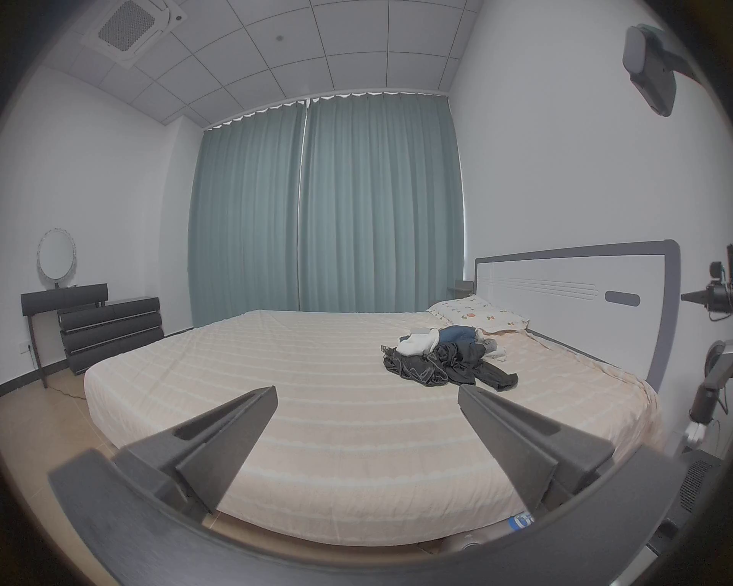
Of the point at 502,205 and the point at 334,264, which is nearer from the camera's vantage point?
the point at 502,205

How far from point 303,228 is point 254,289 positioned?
2.877 feet

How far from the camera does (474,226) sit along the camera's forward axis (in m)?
1.601

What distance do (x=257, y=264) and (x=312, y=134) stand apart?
5.268ft

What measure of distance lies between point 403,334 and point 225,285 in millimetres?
2172

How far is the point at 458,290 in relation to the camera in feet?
5.913

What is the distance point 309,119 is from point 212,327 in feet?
7.825

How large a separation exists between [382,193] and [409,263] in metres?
0.758

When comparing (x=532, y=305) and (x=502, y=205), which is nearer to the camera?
(x=532, y=305)

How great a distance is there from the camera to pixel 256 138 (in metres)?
1.850

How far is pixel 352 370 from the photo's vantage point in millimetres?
665

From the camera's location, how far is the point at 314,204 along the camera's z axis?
1.911 m

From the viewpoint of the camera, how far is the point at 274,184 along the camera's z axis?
6.250ft

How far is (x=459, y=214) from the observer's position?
1.852m

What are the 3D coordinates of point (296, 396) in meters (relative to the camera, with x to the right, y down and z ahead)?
(-0.196, 0.290, 0.498)

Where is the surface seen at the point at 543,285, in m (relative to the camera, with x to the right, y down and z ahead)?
(0.898, -0.036, 0.789)

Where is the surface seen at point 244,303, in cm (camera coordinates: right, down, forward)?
(-141.0, 12.1, 207.8)

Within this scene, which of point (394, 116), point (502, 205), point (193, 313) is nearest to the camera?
point (502, 205)

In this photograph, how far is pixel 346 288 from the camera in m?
1.989

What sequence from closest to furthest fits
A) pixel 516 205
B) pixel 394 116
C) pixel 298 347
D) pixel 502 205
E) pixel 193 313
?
pixel 298 347 < pixel 516 205 < pixel 502 205 < pixel 394 116 < pixel 193 313

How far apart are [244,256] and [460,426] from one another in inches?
94.66

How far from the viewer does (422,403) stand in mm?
467
